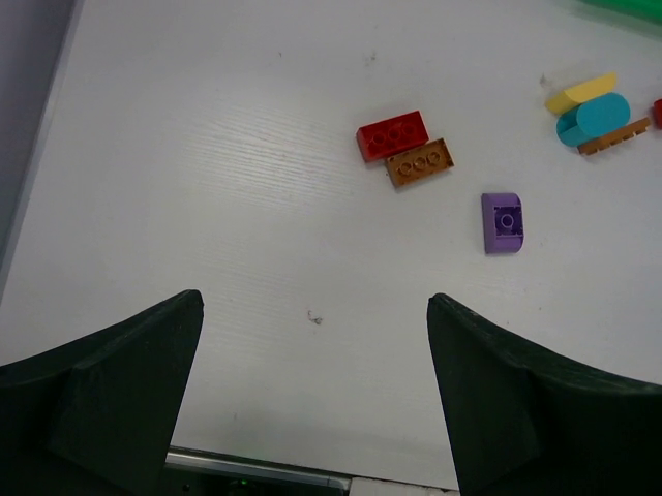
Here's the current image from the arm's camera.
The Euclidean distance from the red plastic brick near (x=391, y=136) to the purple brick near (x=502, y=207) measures 5.1 in.
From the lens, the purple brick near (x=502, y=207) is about 15.6 in away.
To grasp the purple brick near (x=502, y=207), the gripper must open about 1.5 in.
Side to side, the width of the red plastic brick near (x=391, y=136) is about 1.3 in.
